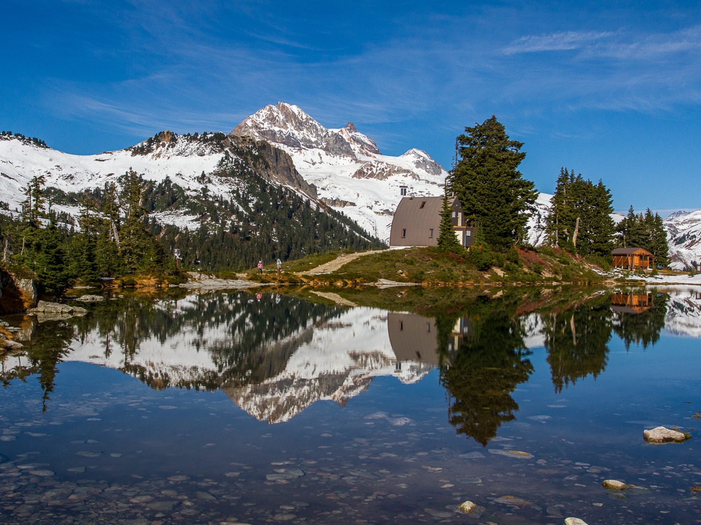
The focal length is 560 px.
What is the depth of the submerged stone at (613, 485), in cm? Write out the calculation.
Edges: (602, 484), (626, 485)
Physical size ≈ 36.5 cm
Size in pixels = √((626 − 602)² + (485 − 484)²) = 24 px
Distance from the camera = focal length × physical size ÷ size in pixels = 560 × 36.5 ÷ 24 = 851.7 cm
